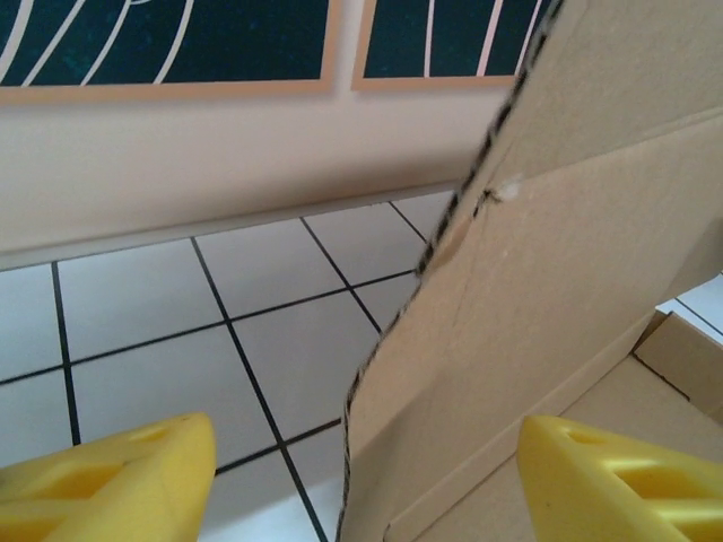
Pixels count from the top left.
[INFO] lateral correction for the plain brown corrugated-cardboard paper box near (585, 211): right
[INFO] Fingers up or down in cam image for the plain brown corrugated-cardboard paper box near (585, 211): up
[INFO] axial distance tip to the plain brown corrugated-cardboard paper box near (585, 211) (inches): 2.4
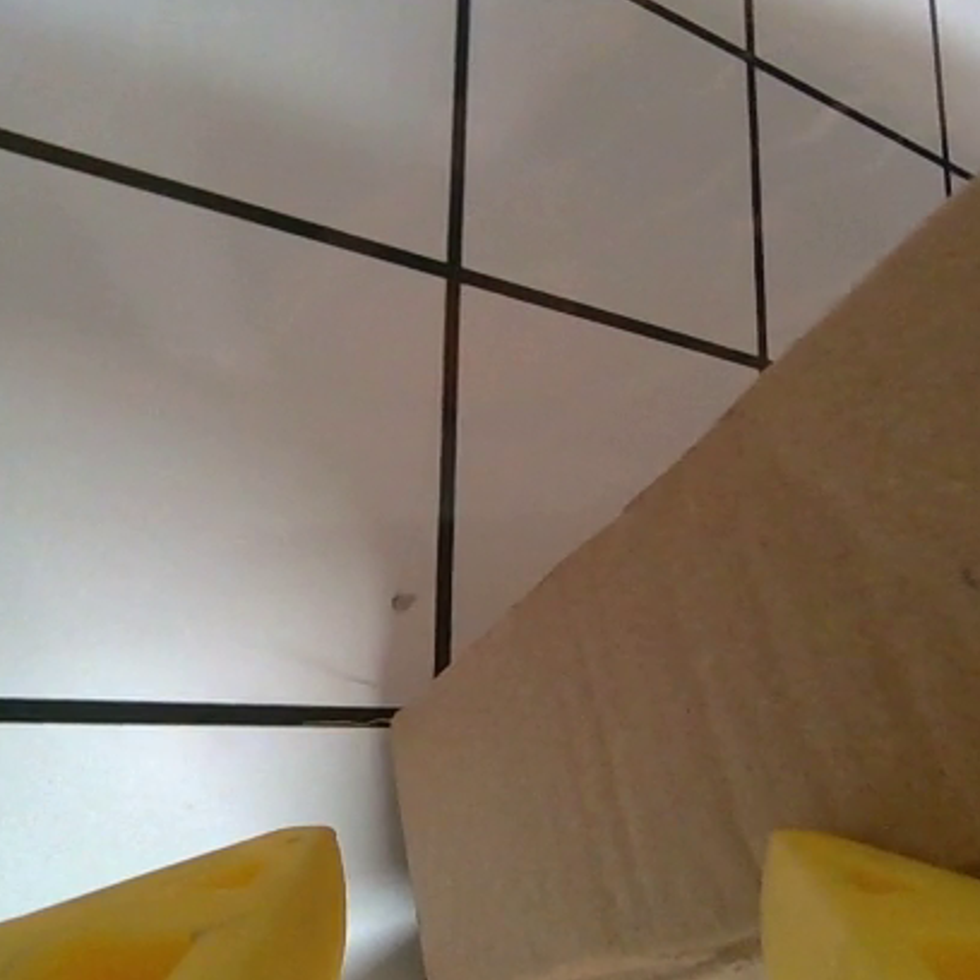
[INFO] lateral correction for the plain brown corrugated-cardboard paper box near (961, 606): right
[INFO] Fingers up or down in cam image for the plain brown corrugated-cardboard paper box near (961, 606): up
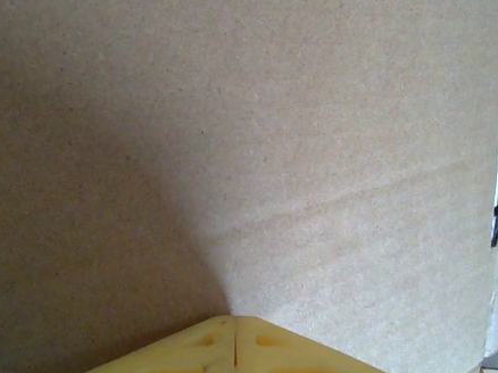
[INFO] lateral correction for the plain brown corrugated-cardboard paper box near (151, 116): left
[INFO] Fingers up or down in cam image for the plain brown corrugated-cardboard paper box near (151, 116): up
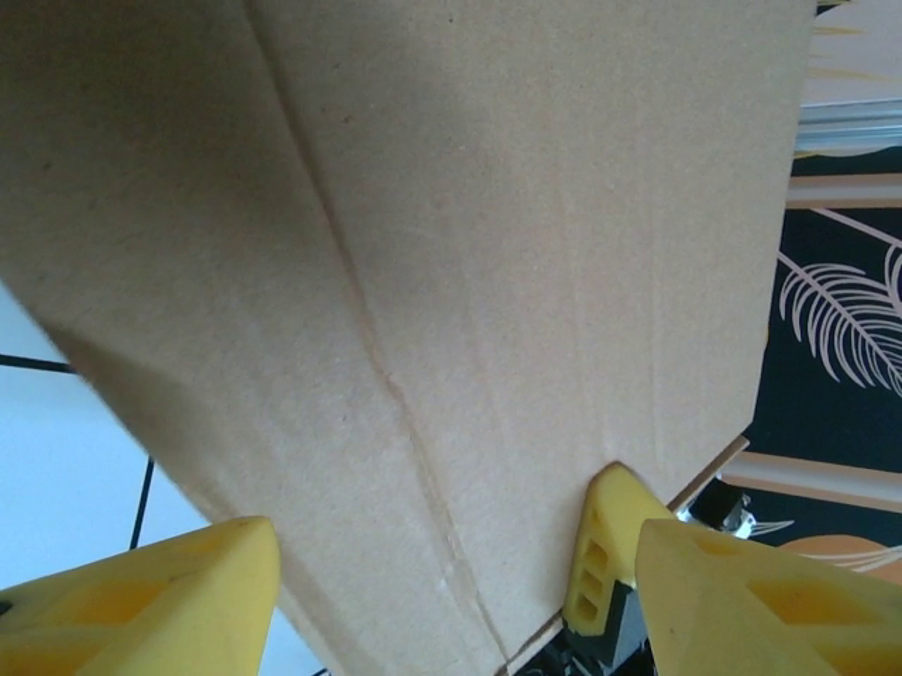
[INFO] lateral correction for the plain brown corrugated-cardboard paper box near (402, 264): left
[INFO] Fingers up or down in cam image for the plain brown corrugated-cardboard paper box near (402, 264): up
